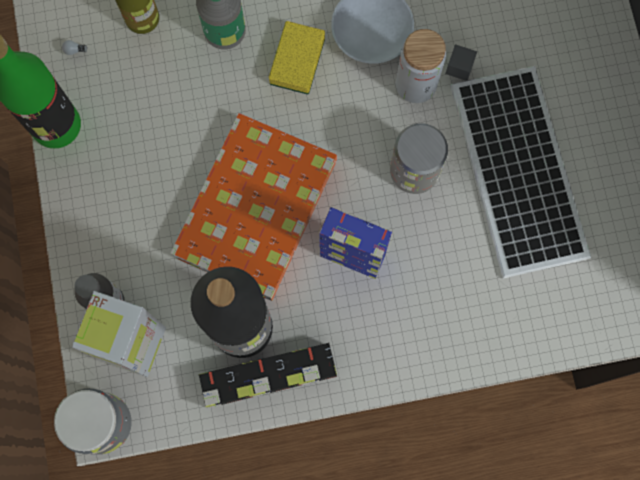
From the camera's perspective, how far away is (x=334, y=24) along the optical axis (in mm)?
1529

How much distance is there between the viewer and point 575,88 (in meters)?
1.53

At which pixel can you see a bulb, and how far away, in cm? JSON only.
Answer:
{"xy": [73, 47], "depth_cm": 152.5}

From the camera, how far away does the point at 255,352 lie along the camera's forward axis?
1421mm

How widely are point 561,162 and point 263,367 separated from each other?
20.75 inches

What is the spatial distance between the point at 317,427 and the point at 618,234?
39.91 inches

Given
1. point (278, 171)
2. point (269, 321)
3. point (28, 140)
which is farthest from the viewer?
point (28, 140)

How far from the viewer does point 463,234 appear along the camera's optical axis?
1.48 metres

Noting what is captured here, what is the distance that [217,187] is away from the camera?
4.802 feet

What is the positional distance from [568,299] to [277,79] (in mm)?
532

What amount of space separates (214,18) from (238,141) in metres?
0.18

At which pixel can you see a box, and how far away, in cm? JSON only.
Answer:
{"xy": [267, 375], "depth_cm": 139.7}

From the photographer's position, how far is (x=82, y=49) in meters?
1.53

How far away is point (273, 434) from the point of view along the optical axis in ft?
7.48

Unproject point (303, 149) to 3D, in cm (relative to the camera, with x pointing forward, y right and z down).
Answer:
(147.5, -2.4, -13.1)

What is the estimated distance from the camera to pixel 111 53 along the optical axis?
1.54 meters

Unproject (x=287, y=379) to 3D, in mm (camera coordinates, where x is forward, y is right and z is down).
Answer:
(1396, -45, 192)

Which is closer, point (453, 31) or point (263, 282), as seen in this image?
point (263, 282)

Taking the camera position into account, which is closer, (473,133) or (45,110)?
(45,110)
